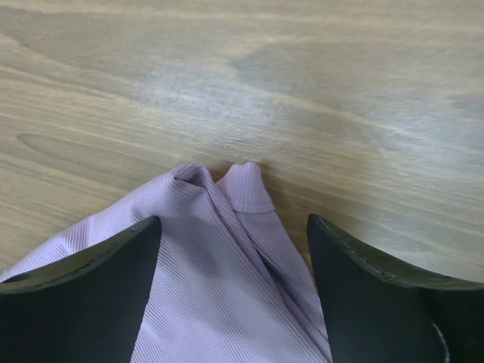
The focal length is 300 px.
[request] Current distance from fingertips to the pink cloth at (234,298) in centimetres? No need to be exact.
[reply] Approximately 4cm
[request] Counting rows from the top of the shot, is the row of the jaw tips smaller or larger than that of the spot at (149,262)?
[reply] Smaller
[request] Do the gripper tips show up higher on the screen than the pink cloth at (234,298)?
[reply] Yes
